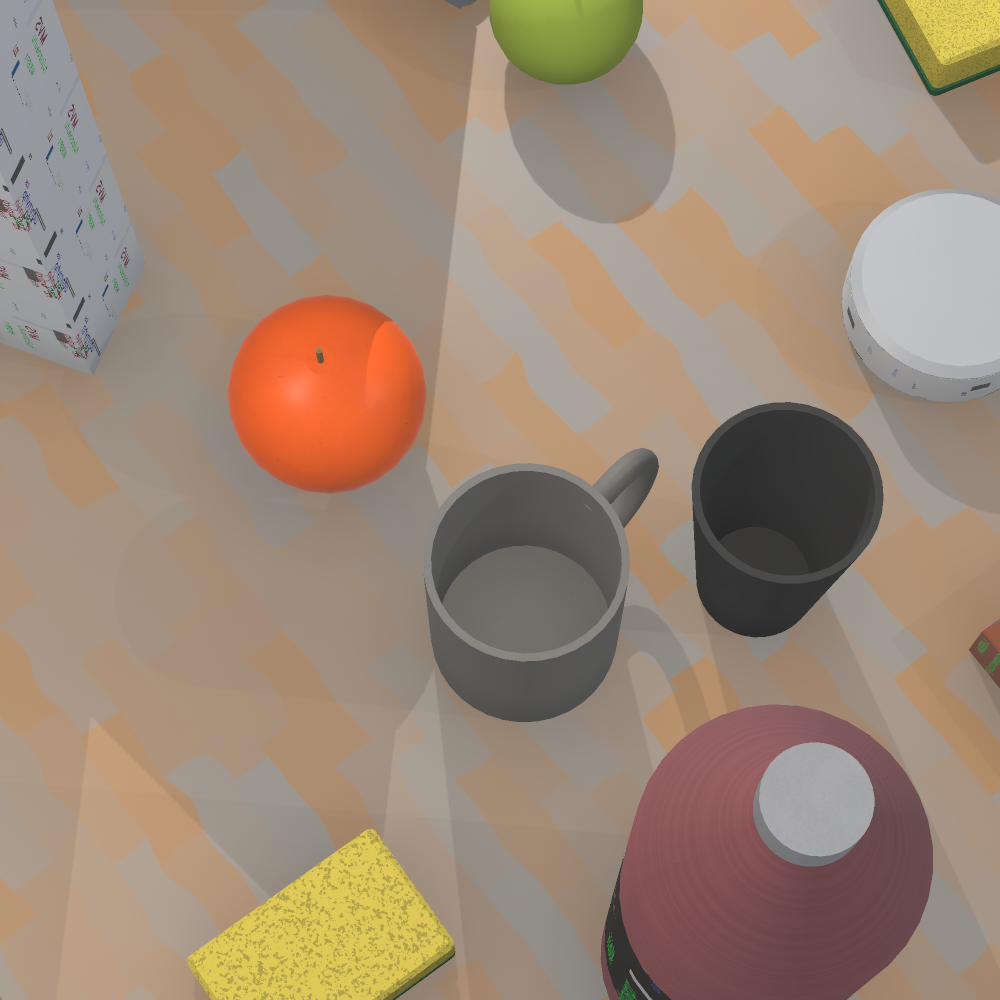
Looking through the camera, the mug at (532,583) is about 0.94 m away.
The z-distance from the camera to the sponge at (330,935) is 0.88 m.
The direct distance between the mug at (532,583) and the sponge at (330,935) works out to 0.17 m.
The camera is separated from point (575,187) by 1.01 m.
The 3D distance between the cup at (779,514) and point (322,698) comes to 0.20 m.
Of the bottle at (768,864) and the cup at (779,514), the lower depth value goes to the bottle.
From point (481,543) to the bottle at (768,864) it is 0.32 m.
The z-distance from the camera to point (322,698) is 0.93 m.
